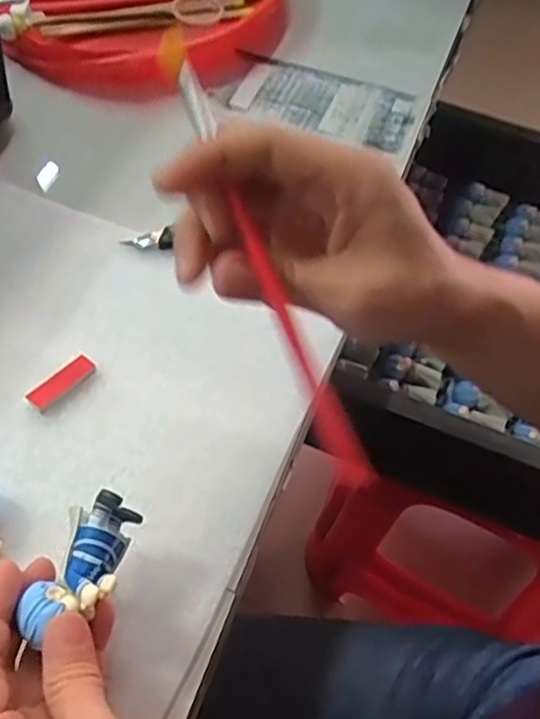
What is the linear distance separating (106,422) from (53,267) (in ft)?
0.367

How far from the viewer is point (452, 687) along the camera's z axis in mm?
450

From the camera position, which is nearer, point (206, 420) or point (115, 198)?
point (206, 420)

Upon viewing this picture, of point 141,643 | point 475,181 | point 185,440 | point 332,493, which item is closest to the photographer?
point 141,643

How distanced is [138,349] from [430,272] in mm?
177

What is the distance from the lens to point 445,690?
45.0 cm

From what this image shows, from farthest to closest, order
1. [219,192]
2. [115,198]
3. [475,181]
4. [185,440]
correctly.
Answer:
[475,181] → [115,198] → [185,440] → [219,192]

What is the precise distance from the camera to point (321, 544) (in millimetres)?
1059

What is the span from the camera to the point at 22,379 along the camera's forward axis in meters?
0.353

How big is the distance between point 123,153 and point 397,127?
207 millimetres

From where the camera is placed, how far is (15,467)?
1.066ft

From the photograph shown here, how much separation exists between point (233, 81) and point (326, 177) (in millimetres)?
334

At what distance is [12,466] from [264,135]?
0.202 metres

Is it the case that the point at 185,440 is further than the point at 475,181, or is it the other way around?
the point at 475,181

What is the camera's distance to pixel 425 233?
0.826ft

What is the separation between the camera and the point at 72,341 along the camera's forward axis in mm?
369

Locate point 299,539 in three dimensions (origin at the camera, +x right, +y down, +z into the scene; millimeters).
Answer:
(47, 289, 1086)

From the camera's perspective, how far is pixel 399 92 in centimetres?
53.0

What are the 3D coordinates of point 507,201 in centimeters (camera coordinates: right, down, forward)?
(27.1, -18.1, 79.6)

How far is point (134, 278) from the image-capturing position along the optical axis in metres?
0.391

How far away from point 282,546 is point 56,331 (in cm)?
79.3

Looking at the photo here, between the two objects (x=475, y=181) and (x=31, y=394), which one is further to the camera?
(x=475, y=181)

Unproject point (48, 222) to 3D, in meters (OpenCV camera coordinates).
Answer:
(-0.136, -0.084, 0.419)
